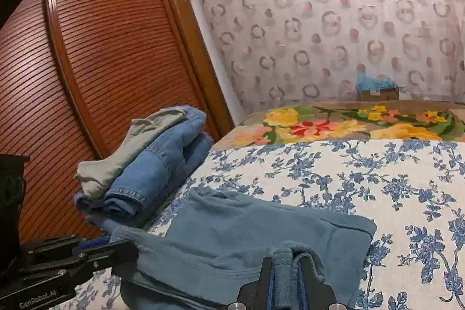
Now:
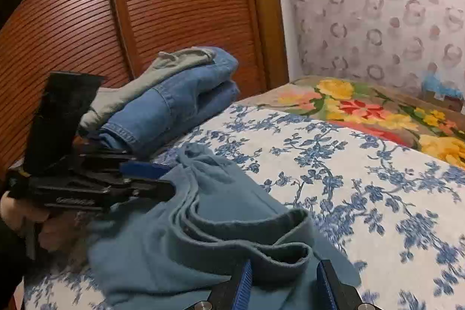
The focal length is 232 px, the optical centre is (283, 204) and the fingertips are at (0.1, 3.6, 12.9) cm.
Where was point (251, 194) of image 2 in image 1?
[269, 206]
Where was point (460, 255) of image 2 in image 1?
[434, 192]
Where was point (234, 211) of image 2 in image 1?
[265, 219]
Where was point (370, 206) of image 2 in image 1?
[358, 186]
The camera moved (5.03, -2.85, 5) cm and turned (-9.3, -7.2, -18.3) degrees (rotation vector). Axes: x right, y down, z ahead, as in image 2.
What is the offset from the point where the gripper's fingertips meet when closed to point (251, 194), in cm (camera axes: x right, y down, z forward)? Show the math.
Match in image 1: (269, 206)
Lens distortion: small
Corrected for the turn = (269, 206) rotated by (9.3, 7.2, 18.3) degrees = (304, 169)
Shift in x = 304 - 251 = 53 px
Pixels from centre = 304 - 283 = 21 px
Depth = (focal length · move right - pixels from centre · move ahead) / shift = (232 · 5.03 - 21 · 5) / 53 = (1166.96 - 105) / 53 = 1061.96 / 53 = 20.0 cm
Right of the camera = (x - centre x) · depth / focal length = (251 - 283) · 20.0 / 232 = -2.8 cm
Down from the camera = (y - centre y) · depth / focal length = (194 - 204) · 20.0 / 232 = -0.9 cm
From the fingertips = (right, down, depth) - fingertips = (-2.8, -0.9, 20.0) - (0.1, 3.6, 12.9) = (-2.9, -4.5, 7.1) cm
Between the fingers? no
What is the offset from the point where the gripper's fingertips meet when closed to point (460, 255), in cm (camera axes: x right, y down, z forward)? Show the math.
Match in image 1: (434, 192)
Lens distortion: too large to triangulate
Depth by eye ≈ 13.8 cm
Right of the camera ≈ 13.9 cm
Down from the camera ≈ 4.0 cm
From the fingertips = (right, down, depth) - fingertips = (13.9, 4.0, 13.8) - (0.1, 3.6, 12.9) = (13.8, 0.4, 0.9) cm
Between the fingers? no
